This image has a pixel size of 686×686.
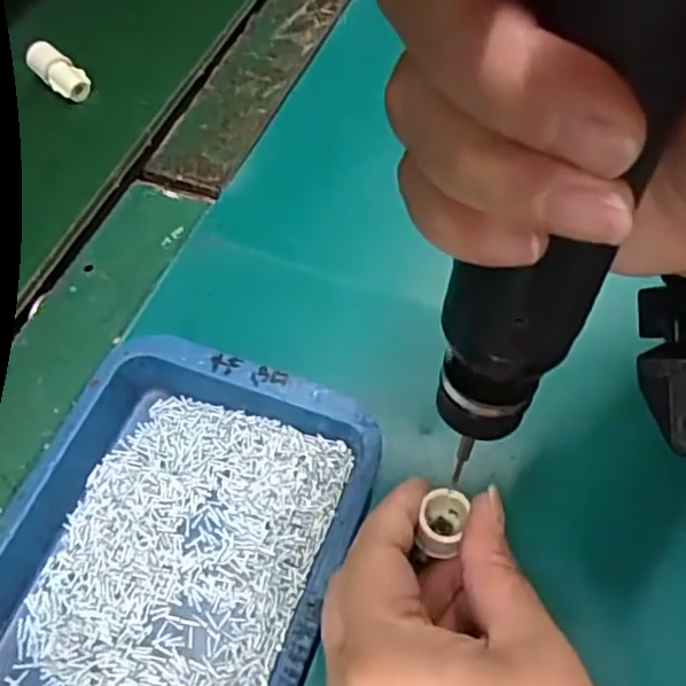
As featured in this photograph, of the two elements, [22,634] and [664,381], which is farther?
[22,634]

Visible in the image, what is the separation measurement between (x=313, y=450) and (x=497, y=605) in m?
0.099

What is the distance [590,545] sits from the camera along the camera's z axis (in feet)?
0.903

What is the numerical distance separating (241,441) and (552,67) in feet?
0.700

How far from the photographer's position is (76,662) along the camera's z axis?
9.83 inches

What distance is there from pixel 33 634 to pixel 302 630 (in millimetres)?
100

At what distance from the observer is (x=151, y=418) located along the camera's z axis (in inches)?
11.79

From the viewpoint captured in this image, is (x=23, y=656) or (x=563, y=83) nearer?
(x=563, y=83)

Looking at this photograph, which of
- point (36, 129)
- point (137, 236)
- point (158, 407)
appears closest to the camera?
point (158, 407)

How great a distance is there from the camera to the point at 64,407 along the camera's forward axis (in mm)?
306

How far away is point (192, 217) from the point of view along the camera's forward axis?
36.2 centimetres

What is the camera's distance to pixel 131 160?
390 millimetres

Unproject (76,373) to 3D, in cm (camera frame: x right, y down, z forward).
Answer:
(-11.8, 1.4, 31.5)

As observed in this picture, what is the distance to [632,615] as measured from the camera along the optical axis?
0.266 meters

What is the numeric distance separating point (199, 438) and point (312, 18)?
0.289 metres

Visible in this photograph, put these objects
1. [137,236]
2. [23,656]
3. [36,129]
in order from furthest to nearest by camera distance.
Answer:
[36,129], [137,236], [23,656]

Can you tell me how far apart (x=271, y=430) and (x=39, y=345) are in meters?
0.119

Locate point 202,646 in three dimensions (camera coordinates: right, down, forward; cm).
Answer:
(-5.0, 10.8, 25.3)

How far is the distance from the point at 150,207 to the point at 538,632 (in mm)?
274

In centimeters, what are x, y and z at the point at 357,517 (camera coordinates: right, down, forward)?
(0.5, 6.3, 25.6)

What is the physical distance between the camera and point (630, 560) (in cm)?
27.4

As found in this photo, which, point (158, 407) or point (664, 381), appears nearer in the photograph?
point (664, 381)

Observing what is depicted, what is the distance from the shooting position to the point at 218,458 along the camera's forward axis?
0.287 m
